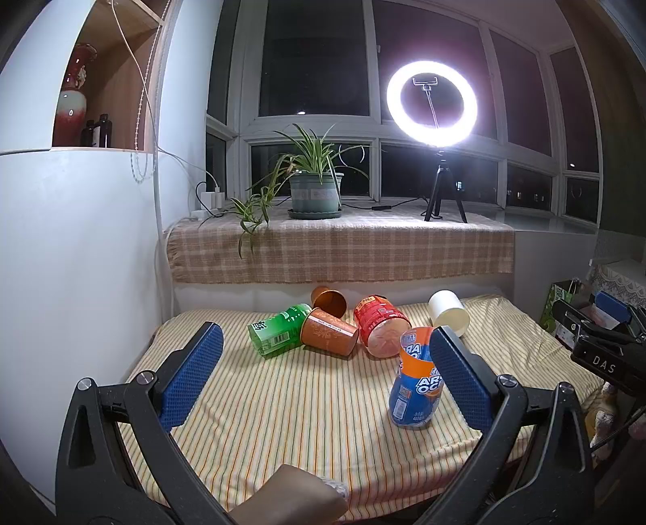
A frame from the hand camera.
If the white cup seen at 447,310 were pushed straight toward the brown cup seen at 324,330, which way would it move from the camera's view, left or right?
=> Left.
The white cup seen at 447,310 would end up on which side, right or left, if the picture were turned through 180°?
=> Left.
